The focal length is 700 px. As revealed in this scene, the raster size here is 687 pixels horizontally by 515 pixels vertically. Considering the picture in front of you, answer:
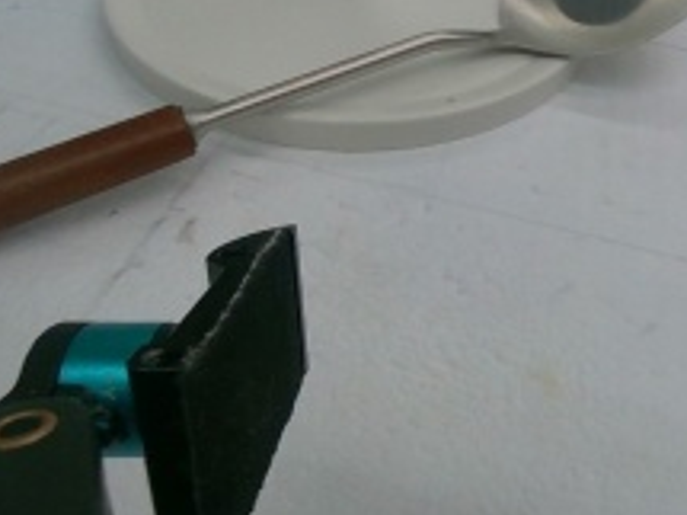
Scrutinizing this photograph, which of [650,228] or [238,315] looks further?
[650,228]

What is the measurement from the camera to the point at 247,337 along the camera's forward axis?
0.277ft

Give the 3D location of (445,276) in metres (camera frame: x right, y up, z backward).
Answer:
(0.031, -0.006, -0.205)

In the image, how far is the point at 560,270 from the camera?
204mm

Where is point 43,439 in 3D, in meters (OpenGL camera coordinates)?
(-0.026, -0.016, -0.066)

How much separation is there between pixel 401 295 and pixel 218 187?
0.238 feet

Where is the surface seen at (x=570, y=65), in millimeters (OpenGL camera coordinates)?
(88, 75, -259)

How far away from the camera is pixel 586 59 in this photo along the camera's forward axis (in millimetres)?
272

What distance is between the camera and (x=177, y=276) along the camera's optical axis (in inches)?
8.24

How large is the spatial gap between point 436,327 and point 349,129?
0.08 meters

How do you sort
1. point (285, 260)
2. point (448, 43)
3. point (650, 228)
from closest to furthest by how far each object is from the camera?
point (285, 260)
point (650, 228)
point (448, 43)

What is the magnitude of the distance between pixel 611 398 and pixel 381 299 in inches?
2.72

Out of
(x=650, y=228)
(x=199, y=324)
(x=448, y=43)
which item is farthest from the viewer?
(x=448, y=43)

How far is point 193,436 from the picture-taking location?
7.0 centimetres

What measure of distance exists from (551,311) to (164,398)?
14.7cm

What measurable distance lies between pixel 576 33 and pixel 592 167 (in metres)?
0.07

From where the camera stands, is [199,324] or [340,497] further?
[340,497]

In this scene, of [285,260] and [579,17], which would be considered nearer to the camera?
[285,260]

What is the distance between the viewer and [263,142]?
0.808 ft

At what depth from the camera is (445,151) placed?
0.24 metres

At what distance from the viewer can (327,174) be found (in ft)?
0.77

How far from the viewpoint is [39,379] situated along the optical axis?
0.08 meters

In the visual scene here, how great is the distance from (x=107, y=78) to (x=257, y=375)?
21.5 centimetres
